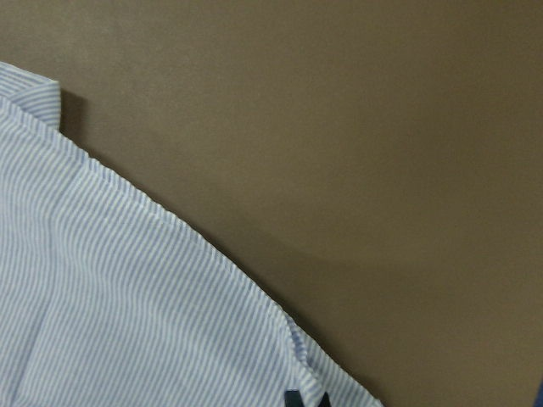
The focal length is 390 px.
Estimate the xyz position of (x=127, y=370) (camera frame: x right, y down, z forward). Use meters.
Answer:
(-0.065, 0.076, 0.177)

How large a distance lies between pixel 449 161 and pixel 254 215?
0.086 m

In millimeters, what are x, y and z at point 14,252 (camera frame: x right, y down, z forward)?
(-124, 24, 188)

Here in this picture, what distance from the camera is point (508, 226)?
0.160 metres

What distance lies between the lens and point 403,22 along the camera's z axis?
16.8cm

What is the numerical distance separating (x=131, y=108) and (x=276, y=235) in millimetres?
91

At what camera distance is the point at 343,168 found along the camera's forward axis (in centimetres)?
17.1

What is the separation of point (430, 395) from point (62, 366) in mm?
166

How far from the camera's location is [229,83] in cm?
17.9

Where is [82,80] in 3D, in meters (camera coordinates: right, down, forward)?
(-0.092, -0.059, 0.190)

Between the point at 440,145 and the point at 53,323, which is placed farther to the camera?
the point at 53,323

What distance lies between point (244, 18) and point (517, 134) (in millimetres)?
128

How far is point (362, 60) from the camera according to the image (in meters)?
0.170

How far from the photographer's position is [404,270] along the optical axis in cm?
16.6

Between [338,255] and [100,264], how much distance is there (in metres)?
0.106

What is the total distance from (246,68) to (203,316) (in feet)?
0.368

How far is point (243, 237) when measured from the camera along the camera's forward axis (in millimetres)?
176

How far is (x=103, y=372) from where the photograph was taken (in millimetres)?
180

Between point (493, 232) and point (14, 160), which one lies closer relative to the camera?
point (493, 232)

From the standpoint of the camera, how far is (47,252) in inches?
7.25

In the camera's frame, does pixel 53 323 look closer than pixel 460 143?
No
